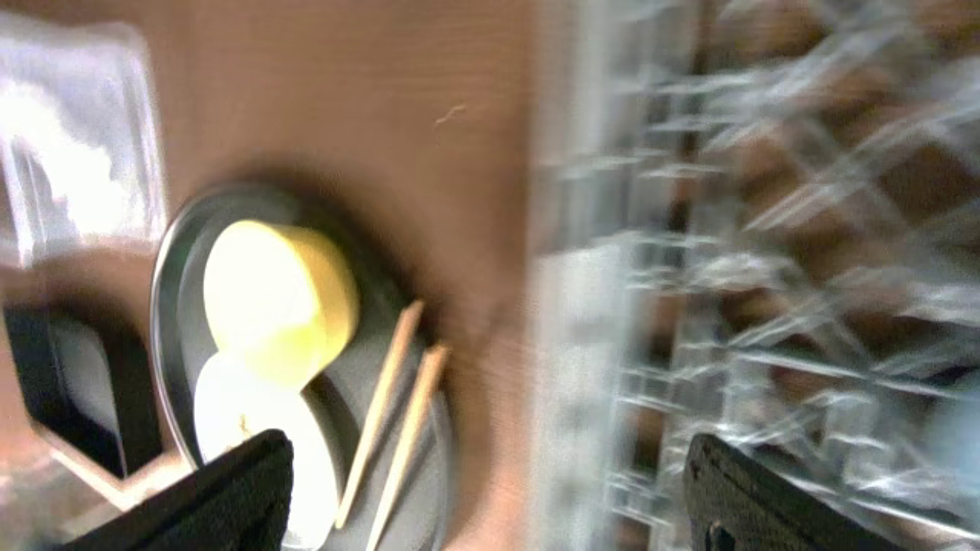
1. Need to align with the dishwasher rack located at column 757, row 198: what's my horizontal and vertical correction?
Right 118mm; up 11mm.
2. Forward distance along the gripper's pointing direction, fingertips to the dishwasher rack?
140mm.
